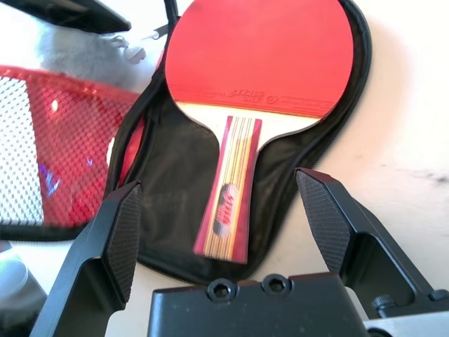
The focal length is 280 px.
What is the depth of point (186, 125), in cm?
22.1
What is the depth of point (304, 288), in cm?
5.9
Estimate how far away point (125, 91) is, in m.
0.246
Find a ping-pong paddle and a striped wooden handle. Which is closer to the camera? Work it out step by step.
Ping-pong paddle: pixel (257, 69), depth ≈ 21.5 cm
Striped wooden handle: pixel (222, 239), depth ≈ 17.6 cm
Depths: 17.6 < 21.5
Closer to the camera: striped wooden handle
